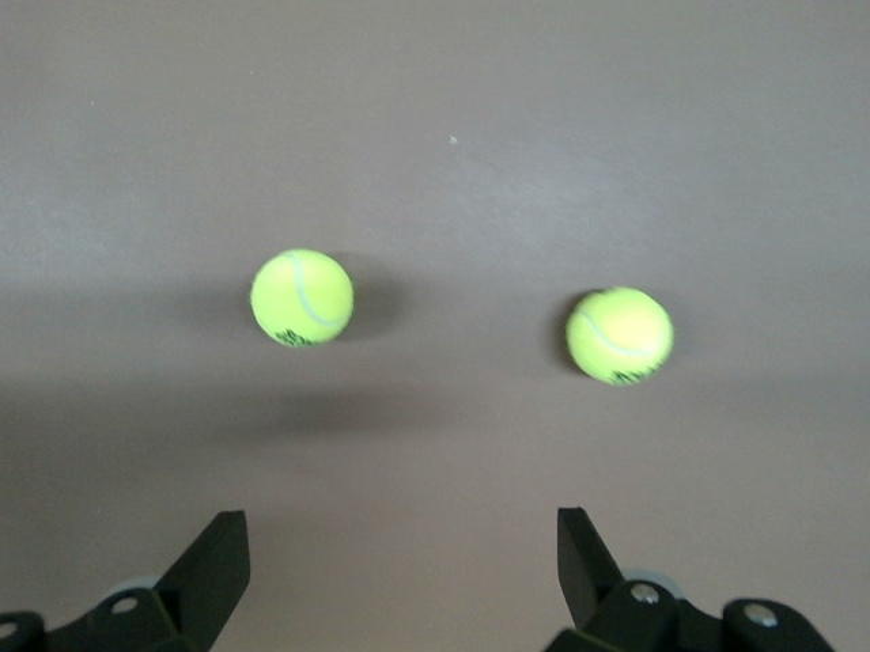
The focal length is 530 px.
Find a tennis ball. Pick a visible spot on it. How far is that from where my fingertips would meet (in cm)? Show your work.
Where the fingertips would meet: at (403, 519), depth ≈ 16.4 cm
Tennis ball: at (301, 291), depth ≈ 34.1 cm
Ahead = object depth - fingertip depth = 34.1 - 16.4 = 17.7 cm
Right of the fingertips ≈ -7.8 cm
Down from the fingertips ≈ -8.4 cm
Total distance = √(ahead² + right² + down²) = √(17.7² + (-7.8)² + (-8.4)²) = 21.1 cm
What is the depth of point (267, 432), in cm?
41.4
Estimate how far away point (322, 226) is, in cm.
39.1
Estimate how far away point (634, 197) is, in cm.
38.6
